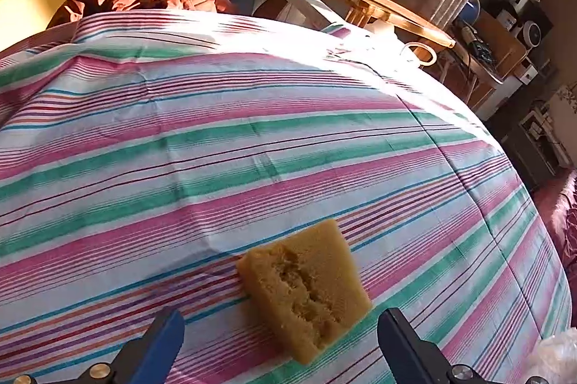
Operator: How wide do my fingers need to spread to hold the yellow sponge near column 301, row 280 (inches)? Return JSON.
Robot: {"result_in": 2.4}
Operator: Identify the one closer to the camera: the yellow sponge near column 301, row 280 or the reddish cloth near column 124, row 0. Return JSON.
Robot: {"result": "yellow sponge"}
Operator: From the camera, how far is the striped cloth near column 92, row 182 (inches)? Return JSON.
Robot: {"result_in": 6.8}
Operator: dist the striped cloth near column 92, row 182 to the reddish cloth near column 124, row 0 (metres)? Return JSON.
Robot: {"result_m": 0.375}
